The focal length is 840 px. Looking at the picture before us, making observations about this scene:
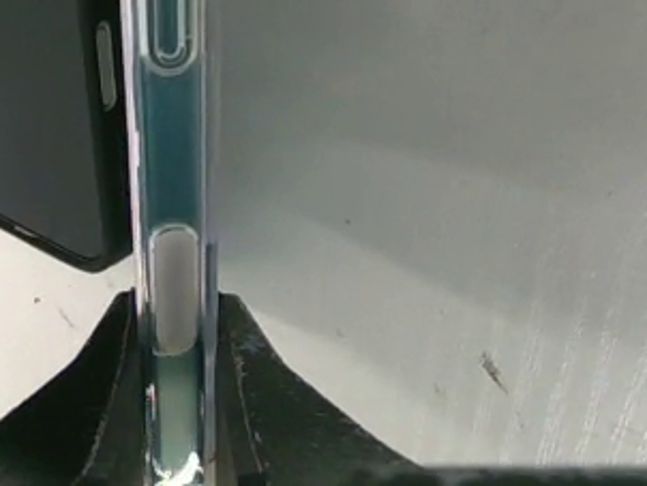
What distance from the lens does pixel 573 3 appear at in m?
0.113

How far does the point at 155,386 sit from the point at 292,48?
62 millimetres

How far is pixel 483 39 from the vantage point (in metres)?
0.122

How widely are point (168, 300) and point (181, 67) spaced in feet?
0.107

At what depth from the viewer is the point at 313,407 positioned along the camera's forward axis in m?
0.094

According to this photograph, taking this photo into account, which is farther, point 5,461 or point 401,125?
point 401,125

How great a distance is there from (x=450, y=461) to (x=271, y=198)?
6.0 centimetres

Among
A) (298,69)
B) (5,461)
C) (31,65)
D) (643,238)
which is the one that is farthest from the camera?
(31,65)

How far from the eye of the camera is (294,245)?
163 millimetres

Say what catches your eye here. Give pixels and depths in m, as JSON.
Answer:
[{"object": "phone", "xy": [172, 9], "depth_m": 0.092}]

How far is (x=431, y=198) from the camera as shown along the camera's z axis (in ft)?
0.457

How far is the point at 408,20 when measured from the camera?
0.418 ft

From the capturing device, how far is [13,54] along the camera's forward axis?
17.4 centimetres

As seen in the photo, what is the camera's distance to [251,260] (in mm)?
172

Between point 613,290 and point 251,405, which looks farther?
point 613,290

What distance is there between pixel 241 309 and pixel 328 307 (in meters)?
0.034

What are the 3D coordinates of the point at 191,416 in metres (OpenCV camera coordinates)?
(-0.019, 0.025, 0.122)

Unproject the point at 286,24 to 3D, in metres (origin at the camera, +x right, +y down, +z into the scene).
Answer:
(-0.006, -0.037, 0.141)
